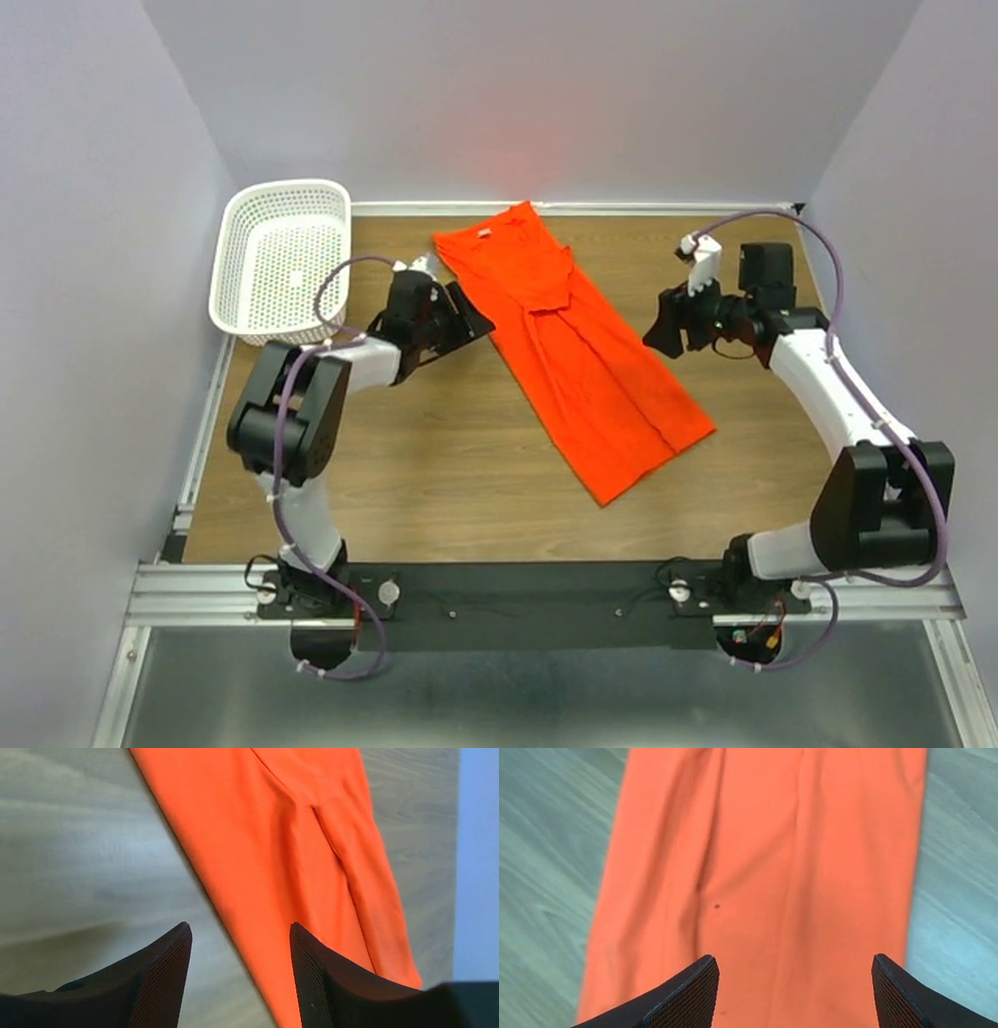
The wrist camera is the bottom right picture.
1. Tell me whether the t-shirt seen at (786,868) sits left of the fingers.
Yes.
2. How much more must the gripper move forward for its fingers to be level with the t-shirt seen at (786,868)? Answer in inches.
Still 5.5 in.
